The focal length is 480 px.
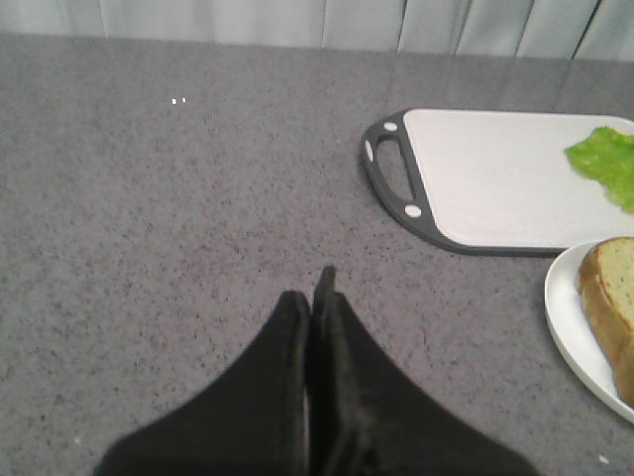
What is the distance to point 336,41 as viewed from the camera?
2.378 ft

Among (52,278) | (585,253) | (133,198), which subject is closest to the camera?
(52,278)

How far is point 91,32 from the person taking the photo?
2.291 feet

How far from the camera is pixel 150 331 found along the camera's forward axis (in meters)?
0.35

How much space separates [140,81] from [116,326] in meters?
0.37

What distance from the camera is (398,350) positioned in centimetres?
34.8

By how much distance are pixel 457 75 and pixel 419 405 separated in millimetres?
678

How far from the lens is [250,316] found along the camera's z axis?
14.20 inches

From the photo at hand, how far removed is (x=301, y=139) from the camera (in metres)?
0.54

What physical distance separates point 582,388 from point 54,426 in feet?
1.12

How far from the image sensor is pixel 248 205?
0.45 m

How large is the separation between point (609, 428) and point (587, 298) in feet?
0.30

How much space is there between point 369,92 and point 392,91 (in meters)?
0.03

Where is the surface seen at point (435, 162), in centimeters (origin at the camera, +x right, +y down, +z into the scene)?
(12.4, -5.7, 51.4)

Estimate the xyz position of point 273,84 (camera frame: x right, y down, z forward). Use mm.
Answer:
(-57, -170, 633)

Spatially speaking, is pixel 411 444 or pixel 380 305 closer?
pixel 411 444

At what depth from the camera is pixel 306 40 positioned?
2.366 ft

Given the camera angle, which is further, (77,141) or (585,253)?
(77,141)

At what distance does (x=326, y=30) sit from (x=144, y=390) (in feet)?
1.85

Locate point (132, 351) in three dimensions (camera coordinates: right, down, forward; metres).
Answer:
(-0.127, 0.093, 0.335)

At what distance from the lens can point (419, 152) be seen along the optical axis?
52.6cm

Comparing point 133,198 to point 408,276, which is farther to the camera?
point 133,198

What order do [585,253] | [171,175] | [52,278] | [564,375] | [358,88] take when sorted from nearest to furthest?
[564,375]
[52,278]
[585,253]
[171,175]
[358,88]
